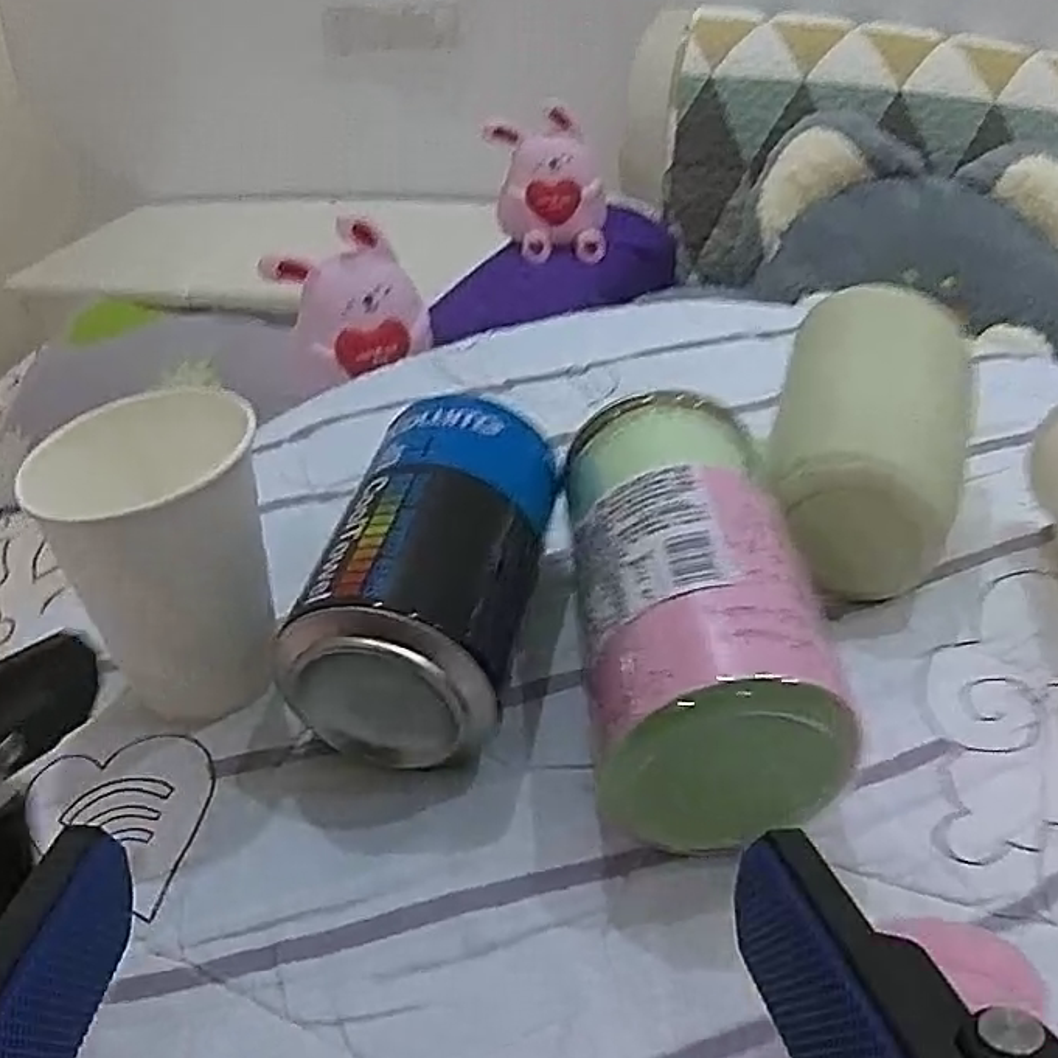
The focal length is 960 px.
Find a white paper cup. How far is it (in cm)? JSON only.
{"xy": [159, 561], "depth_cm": 25.6}
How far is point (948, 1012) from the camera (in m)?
0.076
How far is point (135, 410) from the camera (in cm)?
29.4
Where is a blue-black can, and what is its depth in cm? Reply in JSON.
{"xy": [424, 588], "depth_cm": 25.3}
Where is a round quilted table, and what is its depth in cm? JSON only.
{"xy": [525, 1054], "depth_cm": 20.6}
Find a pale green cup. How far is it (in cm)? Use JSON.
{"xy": [875, 448], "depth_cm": 27.8}
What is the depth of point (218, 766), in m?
0.285
